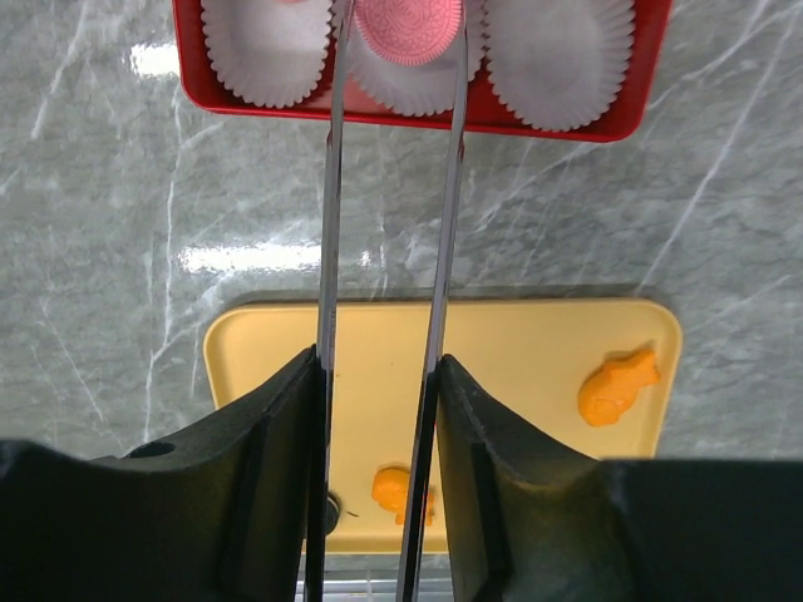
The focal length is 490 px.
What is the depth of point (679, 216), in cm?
29.1
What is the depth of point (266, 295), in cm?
31.4
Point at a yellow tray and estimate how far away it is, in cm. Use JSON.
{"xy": [531, 351], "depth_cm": 32.6}
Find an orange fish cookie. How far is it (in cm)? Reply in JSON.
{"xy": [609, 394], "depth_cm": 32.1}
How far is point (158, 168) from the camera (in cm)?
28.1
